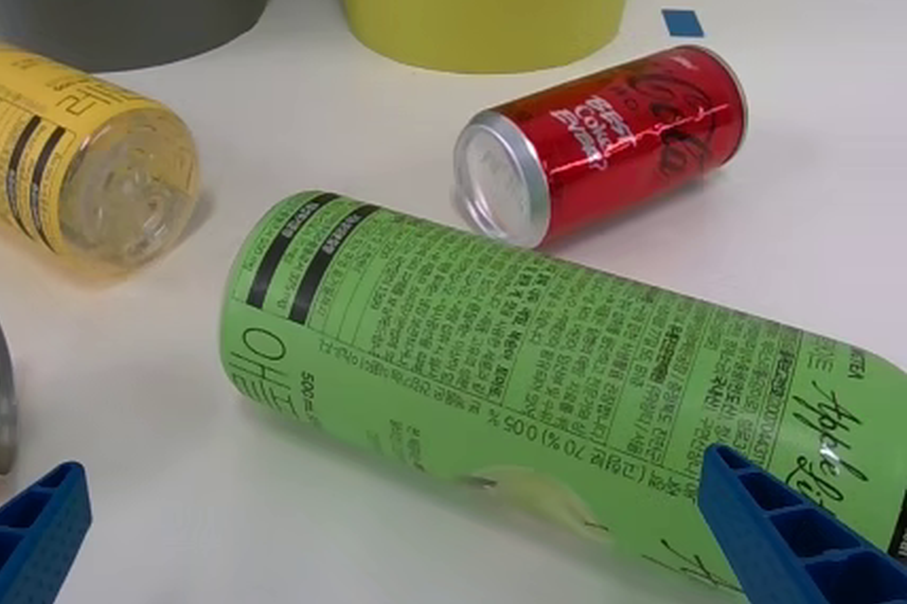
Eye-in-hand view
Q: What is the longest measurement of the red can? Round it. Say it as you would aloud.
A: twelve centimetres
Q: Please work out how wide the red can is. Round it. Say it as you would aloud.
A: five centimetres
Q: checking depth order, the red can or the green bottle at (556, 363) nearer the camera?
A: the green bottle
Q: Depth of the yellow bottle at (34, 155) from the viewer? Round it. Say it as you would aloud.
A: twenty-seven centimetres
